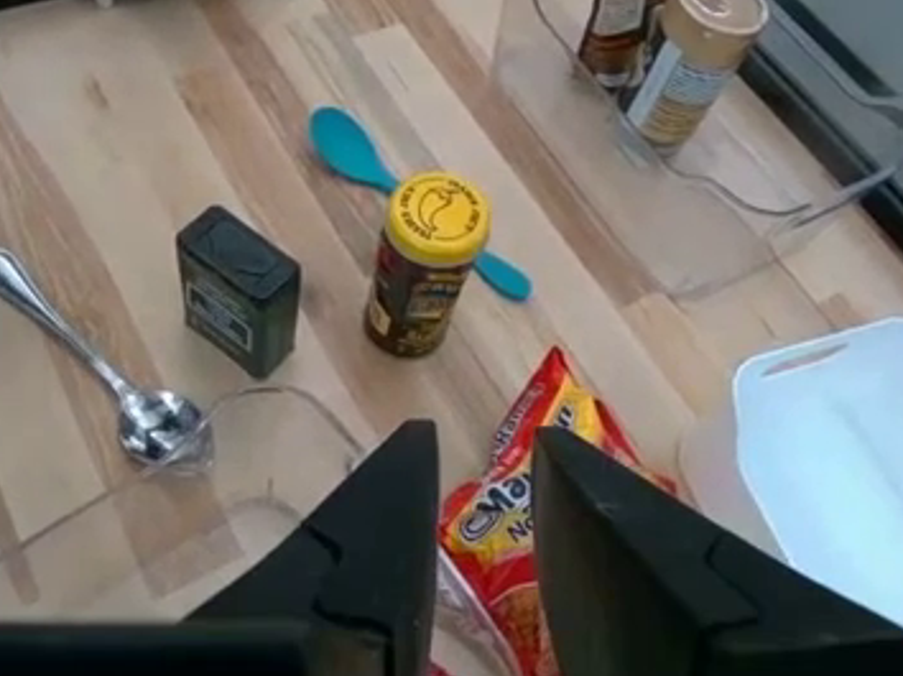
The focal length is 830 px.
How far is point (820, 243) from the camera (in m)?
0.57
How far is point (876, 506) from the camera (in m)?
0.47
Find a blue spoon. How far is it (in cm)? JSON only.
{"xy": [340, 136], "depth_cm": 53.1}
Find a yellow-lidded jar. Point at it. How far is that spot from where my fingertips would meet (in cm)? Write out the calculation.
Where the fingertips would meet: pixel (493, 460), depth ≈ 10.9 cm
Yellow-lidded jar: pixel (437, 228), depth ≈ 38.5 cm
Forward = object depth − fingertip depth = 38.5 − 10.9 = 27.6 cm
Right of the fingertips ≈ 0.1 cm
Down from the fingertips ≈ -6.0 cm
Distance = √(forward² + right² + down²) = √(27.6² + 0.1² + (-6.0)²) = 28.2 cm
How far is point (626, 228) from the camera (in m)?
0.55
